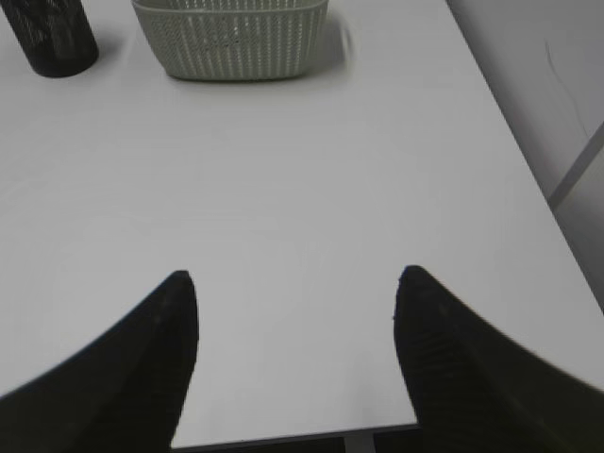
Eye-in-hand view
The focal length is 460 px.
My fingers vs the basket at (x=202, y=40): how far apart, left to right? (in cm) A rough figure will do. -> left 9
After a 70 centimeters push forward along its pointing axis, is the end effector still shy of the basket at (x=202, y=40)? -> no
